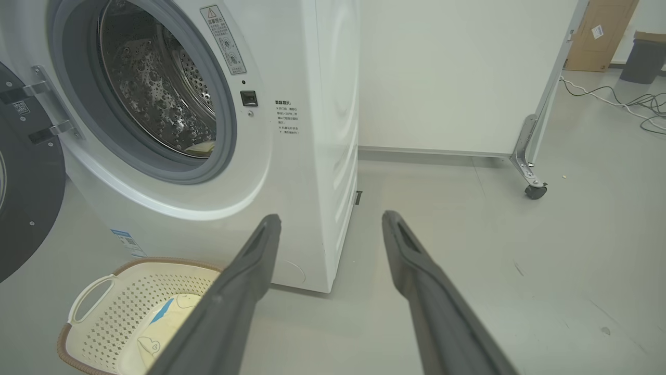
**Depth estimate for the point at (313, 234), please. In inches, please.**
18.3 in.

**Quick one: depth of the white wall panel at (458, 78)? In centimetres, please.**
82.8 cm.

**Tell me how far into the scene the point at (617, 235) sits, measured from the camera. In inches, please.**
27.2 in.

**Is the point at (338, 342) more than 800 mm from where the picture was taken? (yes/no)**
No.

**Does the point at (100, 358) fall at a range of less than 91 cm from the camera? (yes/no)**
Yes.

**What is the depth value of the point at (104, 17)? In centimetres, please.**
41.0 cm.

